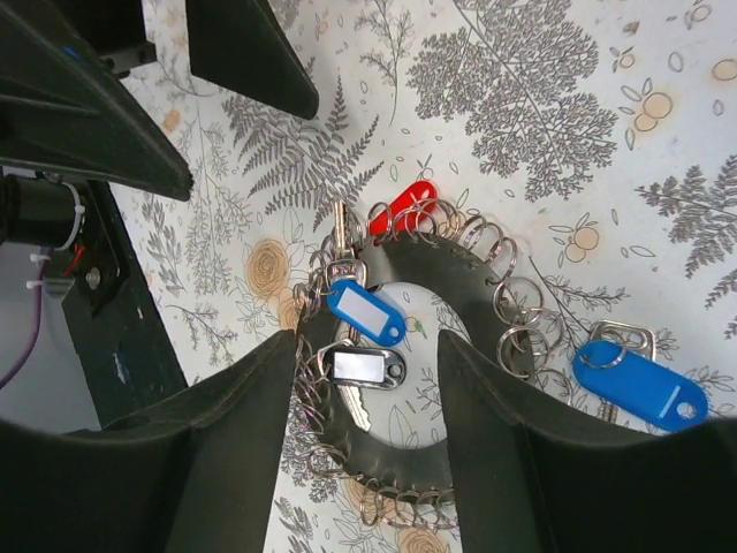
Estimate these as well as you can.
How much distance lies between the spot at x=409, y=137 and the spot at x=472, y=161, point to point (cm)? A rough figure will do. 4cm
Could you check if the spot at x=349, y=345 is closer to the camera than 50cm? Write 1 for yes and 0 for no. 1
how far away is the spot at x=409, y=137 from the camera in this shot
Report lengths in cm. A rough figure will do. 25cm
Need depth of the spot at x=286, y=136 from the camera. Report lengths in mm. 300mm
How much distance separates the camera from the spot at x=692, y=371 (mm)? 171mm
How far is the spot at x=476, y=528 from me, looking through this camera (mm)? 86mm
